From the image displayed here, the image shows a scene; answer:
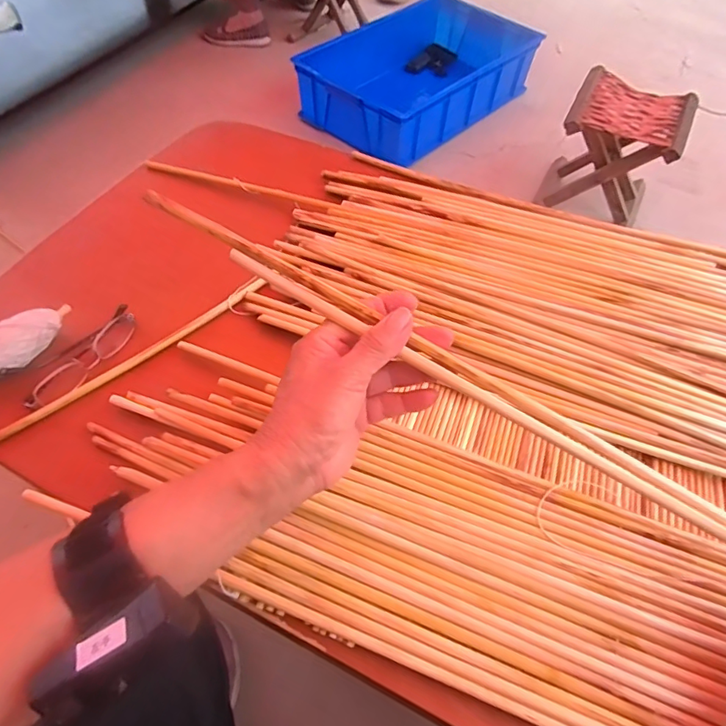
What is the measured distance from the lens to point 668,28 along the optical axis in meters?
1.90

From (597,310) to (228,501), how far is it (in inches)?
17.55

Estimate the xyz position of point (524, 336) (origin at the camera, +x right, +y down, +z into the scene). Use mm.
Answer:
(168, -28, 506)

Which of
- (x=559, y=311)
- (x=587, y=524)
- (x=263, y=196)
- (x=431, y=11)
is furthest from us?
(x=431, y=11)

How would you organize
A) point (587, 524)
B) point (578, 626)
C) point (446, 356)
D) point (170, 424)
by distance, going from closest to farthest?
point (446, 356) → point (578, 626) → point (587, 524) → point (170, 424)

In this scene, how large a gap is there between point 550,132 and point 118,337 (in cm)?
139.7

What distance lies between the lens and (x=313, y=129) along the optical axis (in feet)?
4.73

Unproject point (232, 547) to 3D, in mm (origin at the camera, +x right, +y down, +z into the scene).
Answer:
(-76, 107, 282)

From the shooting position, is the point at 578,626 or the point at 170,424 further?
the point at 170,424

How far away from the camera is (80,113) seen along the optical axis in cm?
137.1

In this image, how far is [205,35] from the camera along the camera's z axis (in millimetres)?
1720

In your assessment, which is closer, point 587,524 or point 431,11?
point 587,524

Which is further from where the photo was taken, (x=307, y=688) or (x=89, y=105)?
(x=89, y=105)

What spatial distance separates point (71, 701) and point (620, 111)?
50.58 inches

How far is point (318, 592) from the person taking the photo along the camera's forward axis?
0.37m

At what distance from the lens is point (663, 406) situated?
45.4 cm

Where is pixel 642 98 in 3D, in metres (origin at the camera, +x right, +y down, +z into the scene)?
(0.633, -0.600, 1.100)

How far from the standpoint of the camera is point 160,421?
1.465 feet

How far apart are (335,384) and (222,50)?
1863 millimetres

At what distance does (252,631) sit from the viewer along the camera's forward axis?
0.75 m

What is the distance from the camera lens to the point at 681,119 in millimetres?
1053

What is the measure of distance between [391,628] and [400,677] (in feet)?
0.10

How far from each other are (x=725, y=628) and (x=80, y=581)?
1.399 ft
